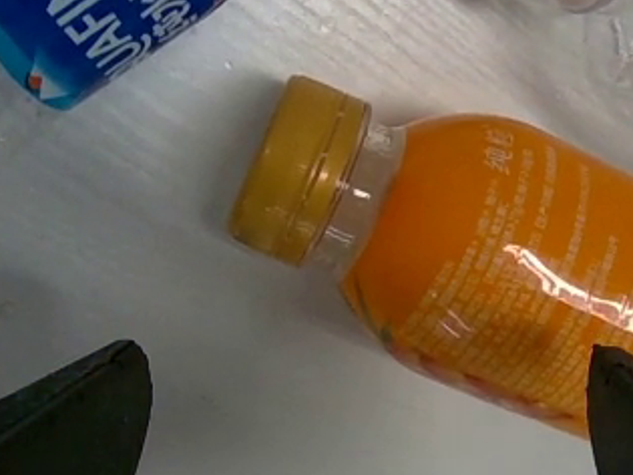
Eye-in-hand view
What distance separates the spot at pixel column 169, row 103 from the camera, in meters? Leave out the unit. 0.189
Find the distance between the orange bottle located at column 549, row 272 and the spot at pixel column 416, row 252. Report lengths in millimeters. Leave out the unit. 27
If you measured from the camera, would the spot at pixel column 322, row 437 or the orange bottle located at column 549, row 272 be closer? orange bottle located at column 549, row 272
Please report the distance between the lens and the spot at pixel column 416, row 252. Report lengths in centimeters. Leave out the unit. 15.7
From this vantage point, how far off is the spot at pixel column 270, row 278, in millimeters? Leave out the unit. 208
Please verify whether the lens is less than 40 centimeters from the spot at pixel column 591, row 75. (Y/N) Y
